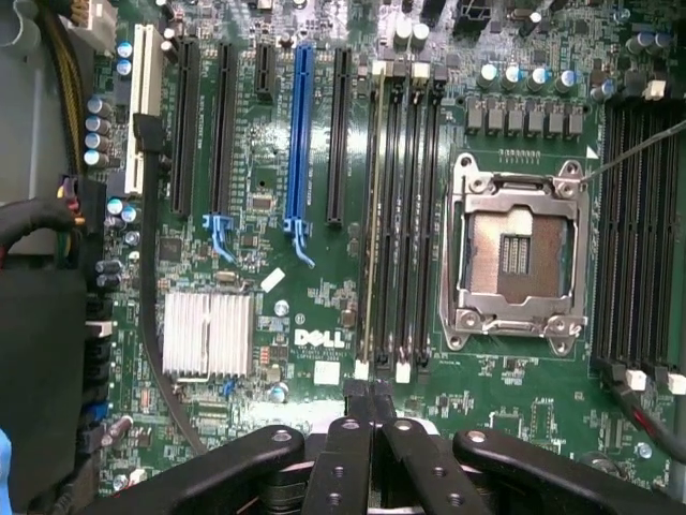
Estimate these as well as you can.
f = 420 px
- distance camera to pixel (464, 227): 22.0 cm
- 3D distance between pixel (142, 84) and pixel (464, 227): 18.1 cm
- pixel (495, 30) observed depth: 22.2 cm
